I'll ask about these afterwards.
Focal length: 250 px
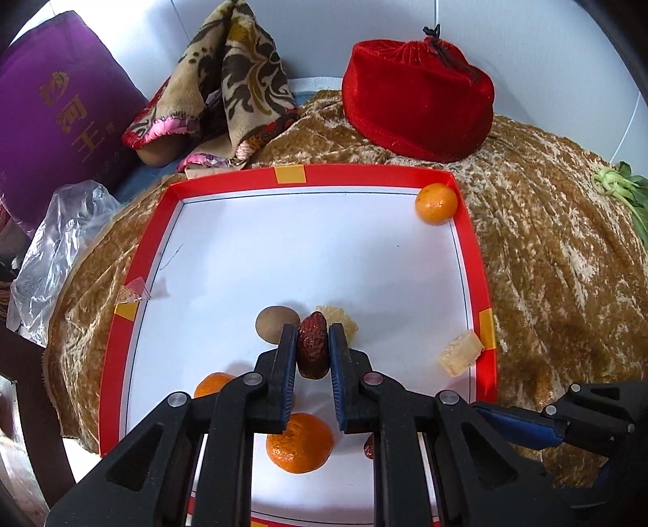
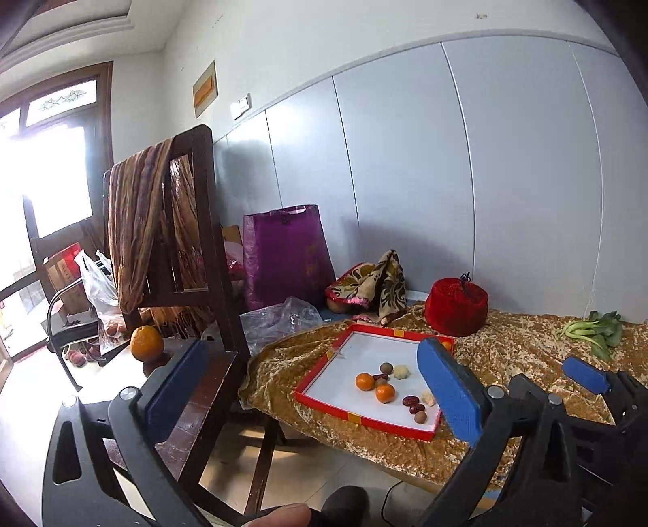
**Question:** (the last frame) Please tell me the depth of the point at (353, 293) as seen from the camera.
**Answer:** 63.6 cm

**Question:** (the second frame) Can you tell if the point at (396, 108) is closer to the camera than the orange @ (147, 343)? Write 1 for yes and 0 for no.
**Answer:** 0

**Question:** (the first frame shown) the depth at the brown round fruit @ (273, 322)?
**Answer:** 13.9 cm

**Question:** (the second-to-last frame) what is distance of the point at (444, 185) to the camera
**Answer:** 16.2 cm

